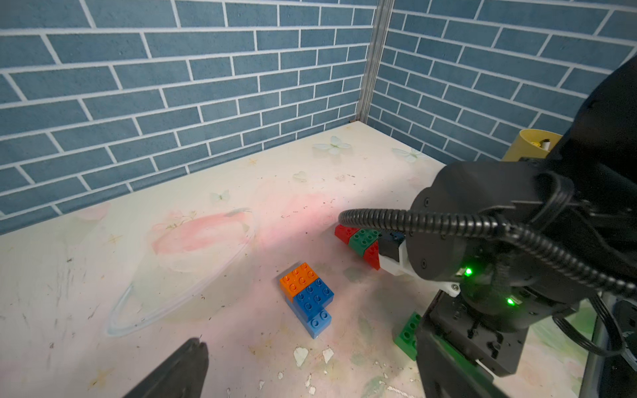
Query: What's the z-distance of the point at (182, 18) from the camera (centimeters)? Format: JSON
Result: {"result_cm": 39.5}
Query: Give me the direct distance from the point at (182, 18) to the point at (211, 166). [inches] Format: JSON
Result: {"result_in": 11.1}
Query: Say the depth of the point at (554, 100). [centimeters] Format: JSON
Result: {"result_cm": 48.0}
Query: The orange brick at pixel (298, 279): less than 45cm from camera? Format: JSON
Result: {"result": true}
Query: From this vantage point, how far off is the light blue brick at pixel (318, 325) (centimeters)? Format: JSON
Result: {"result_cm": 28.2}
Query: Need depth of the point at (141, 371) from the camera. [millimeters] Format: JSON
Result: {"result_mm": 262}
